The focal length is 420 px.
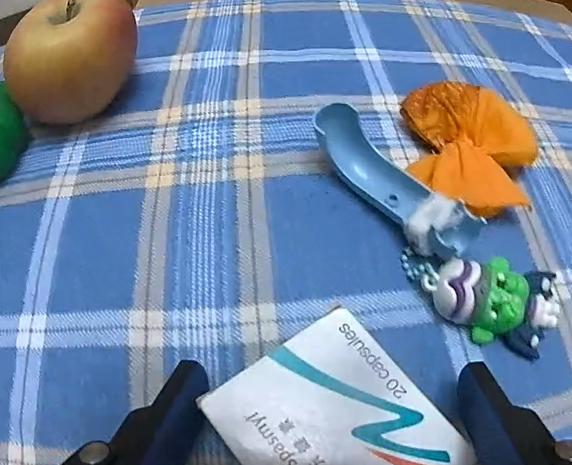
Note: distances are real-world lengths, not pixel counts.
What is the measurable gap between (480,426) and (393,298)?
0.056 metres

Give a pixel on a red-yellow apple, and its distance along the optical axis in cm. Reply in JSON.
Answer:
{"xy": [68, 59], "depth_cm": 15.5}

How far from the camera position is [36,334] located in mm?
129

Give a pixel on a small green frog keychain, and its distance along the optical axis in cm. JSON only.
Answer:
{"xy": [496, 302], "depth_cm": 11.7}

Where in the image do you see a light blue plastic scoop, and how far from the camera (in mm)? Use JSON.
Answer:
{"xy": [377, 172], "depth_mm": 158}

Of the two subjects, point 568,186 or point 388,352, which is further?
point 568,186

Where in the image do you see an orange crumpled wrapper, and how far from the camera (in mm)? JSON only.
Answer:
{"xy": [469, 148], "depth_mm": 155}

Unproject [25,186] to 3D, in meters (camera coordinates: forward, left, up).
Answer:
(0.170, 0.123, 0.023)

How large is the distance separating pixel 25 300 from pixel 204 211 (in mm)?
79

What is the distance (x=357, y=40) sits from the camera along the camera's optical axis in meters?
0.232

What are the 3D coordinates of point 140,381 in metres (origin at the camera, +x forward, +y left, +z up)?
(0.121, 0.047, -0.046)

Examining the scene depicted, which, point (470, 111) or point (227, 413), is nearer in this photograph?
point (227, 413)

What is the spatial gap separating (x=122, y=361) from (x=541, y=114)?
0.773 feet

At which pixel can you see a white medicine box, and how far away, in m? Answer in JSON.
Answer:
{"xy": [342, 463], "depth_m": 0.091}

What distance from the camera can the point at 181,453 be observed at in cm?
9.3

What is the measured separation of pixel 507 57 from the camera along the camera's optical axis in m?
0.233

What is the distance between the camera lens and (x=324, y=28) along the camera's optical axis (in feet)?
0.787

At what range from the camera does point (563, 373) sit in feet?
0.385

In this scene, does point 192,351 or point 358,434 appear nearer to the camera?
point 358,434

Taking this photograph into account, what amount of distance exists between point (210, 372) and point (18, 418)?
7.3cm

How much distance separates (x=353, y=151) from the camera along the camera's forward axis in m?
0.159

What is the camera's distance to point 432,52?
0.748ft

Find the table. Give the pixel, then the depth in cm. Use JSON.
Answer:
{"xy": [218, 230], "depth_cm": 15.3}
